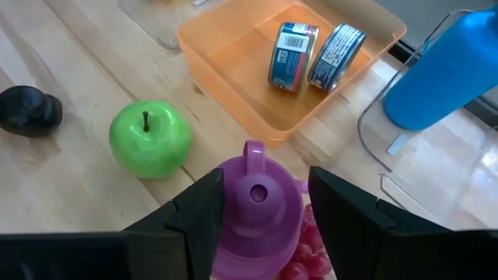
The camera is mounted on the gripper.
fingertip proximity the can @ x=298, y=34 or the apple @ x=149, y=131 ... The apple
wrist-cam TCP alignment to the orange bin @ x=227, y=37 ... 4.1 centimetres to the left, 6.3 centimetres up
the orange bin forward separation from the gripper tips along the gripper's pointing direction ... 30.4 centimetres
